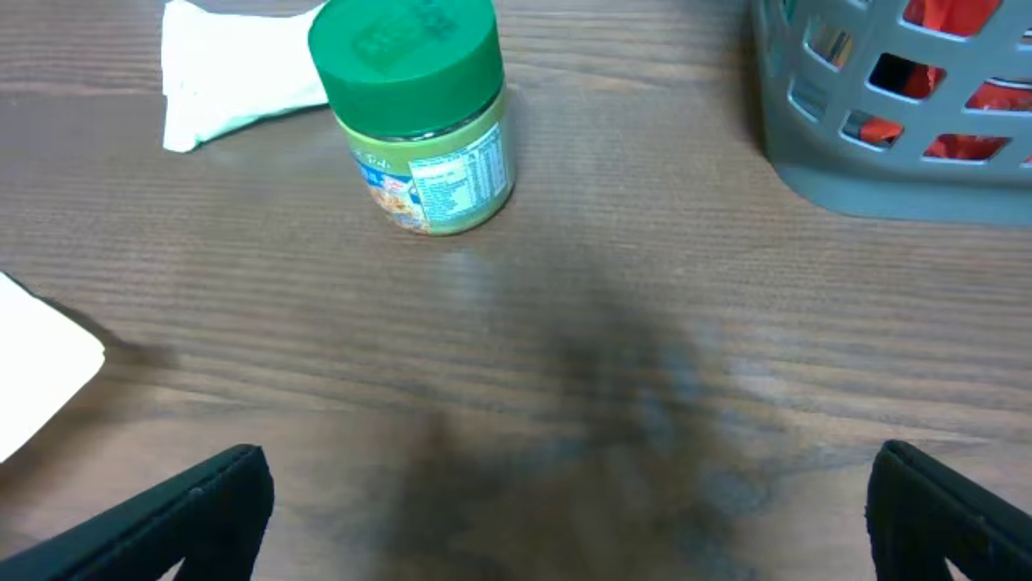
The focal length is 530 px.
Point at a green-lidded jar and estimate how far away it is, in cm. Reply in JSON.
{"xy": [407, 54], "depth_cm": 17.5}
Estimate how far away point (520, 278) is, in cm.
22.2
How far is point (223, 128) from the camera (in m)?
0.28
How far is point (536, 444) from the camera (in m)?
0.19
